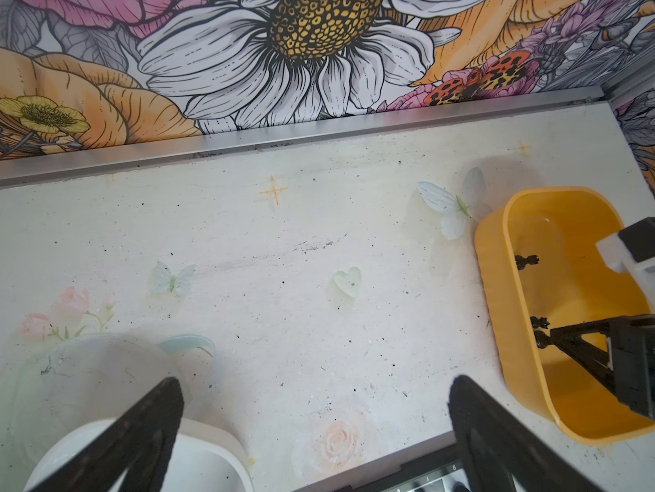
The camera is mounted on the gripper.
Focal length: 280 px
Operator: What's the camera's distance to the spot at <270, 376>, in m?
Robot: 0.295 m
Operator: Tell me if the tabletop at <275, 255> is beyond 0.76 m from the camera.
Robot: Nope
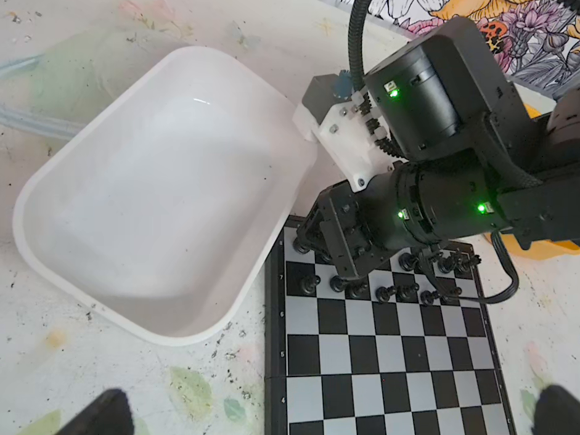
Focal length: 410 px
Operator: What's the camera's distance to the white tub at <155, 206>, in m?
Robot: 0.392 m
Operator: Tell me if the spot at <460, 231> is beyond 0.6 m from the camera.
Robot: Nope
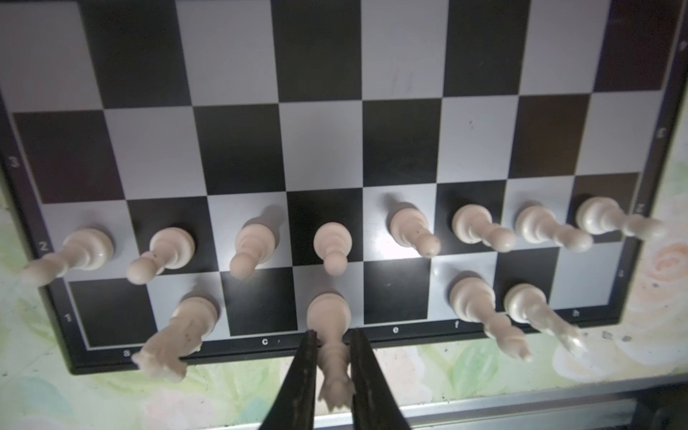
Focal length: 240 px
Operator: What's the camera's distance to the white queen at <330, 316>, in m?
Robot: 0.102 m
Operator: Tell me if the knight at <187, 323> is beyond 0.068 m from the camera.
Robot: Yep
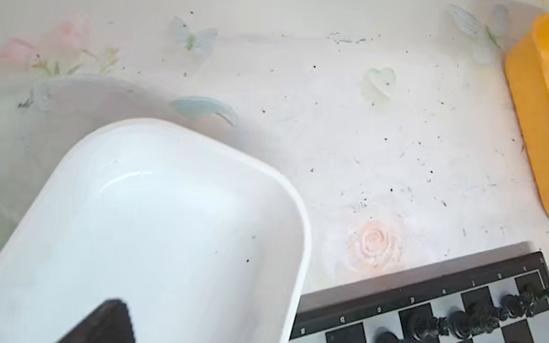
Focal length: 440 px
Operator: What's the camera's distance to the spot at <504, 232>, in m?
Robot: 0.437 m
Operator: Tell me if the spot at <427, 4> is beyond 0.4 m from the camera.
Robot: Yep
